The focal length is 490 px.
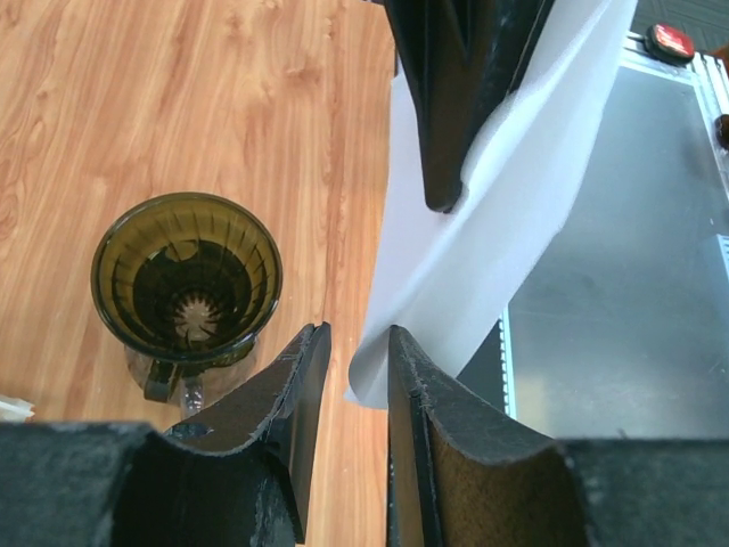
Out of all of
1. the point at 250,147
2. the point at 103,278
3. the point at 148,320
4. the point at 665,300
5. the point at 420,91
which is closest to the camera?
the point at 420,91

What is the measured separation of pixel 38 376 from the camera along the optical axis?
390 millimetres

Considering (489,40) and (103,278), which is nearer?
(489,40)

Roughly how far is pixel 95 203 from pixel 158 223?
0.20 metres

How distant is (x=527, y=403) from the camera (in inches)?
19.65

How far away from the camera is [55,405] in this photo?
38.6 centimetres

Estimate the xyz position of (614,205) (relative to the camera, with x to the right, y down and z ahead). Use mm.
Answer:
(327, -89, 645)

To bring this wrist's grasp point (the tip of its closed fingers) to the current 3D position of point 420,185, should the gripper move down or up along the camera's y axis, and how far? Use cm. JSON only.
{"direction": "up", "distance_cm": 4.3}

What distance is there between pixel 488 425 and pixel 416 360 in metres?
0.04

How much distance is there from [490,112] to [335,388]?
0.37 meters

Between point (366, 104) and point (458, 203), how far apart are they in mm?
507

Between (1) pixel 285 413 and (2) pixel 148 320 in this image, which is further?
(2) pixel 148 320

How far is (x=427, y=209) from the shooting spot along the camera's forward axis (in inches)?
5.39

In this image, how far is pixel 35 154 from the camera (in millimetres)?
460

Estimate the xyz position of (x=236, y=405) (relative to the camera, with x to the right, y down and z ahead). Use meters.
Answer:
(-0.023, 0.023, 0.086)

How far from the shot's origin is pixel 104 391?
1.310 feet

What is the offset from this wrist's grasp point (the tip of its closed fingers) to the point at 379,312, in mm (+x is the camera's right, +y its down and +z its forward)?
(8, -7, -2)

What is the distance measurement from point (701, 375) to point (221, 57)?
2.202 feet

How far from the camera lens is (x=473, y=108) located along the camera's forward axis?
113mm

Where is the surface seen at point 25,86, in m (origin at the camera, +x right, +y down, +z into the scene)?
(-0.338, -0.187, 0.484)

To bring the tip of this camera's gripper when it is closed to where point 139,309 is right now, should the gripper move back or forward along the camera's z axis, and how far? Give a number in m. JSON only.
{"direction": "forward", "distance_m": 0.151}

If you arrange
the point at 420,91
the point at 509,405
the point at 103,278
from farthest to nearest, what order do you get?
the point at 509,405 → the point at 103,278 → the point at 420,91

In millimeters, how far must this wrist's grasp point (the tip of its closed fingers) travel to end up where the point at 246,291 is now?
194

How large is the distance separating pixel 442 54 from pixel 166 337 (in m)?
0.25

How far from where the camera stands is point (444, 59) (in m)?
0.12

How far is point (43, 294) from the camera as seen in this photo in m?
0.41

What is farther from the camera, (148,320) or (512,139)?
(148,320)
